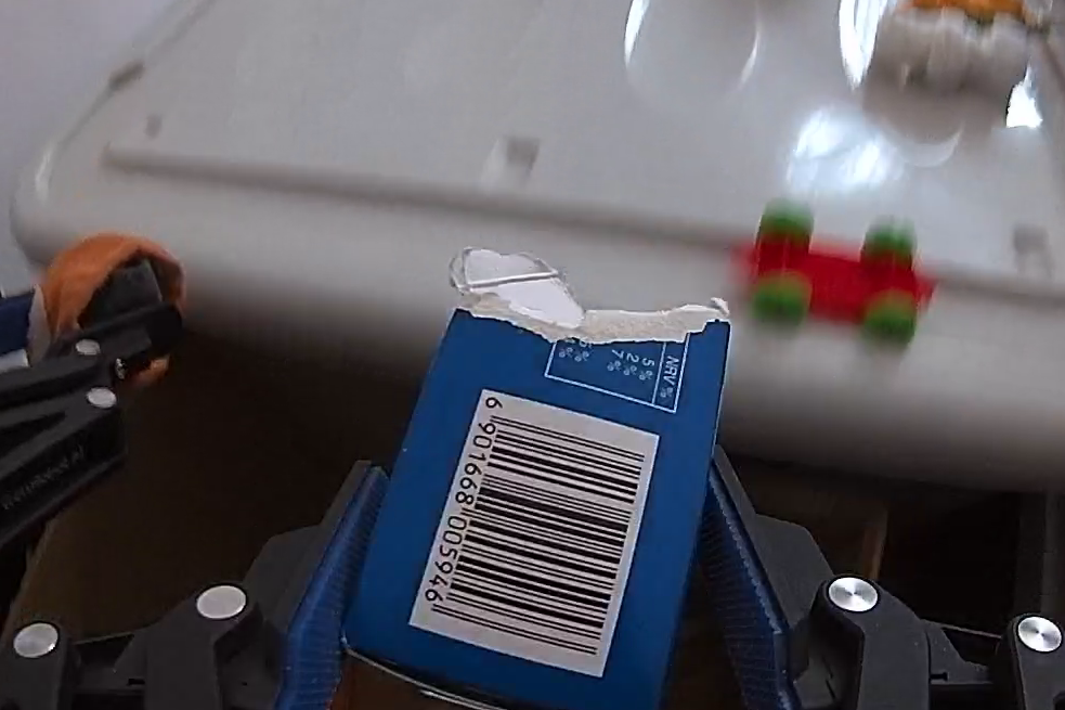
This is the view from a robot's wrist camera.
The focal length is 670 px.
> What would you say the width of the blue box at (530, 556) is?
4.7 centimetres
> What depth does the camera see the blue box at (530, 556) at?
9.2 centimetres
